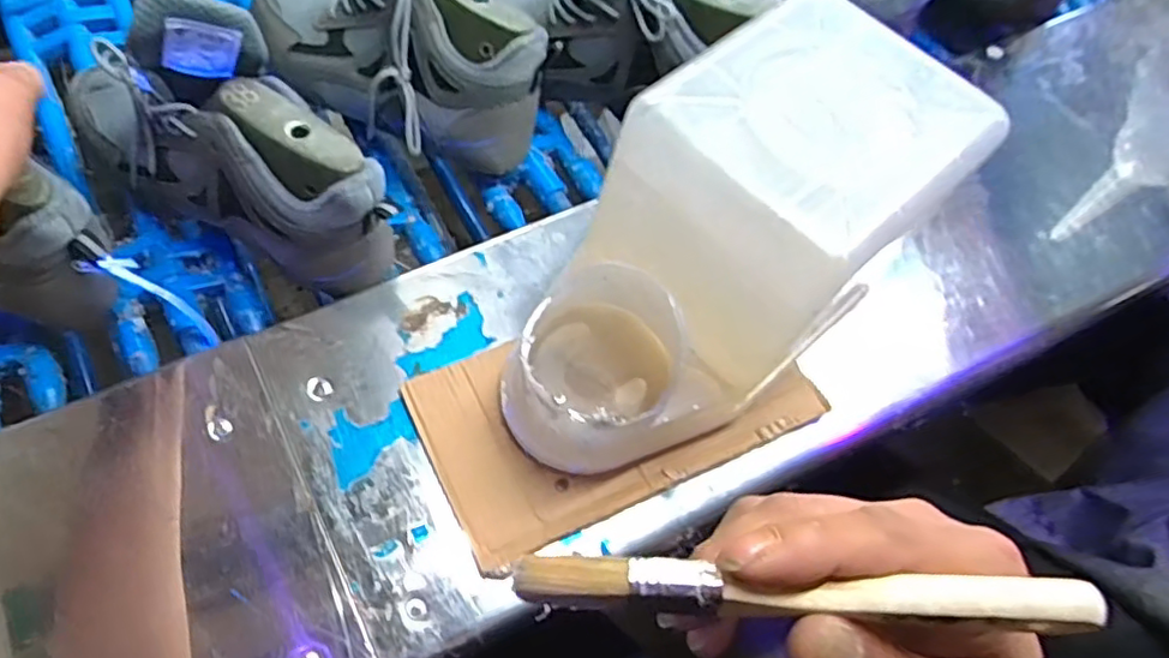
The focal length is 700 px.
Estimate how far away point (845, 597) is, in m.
0.205
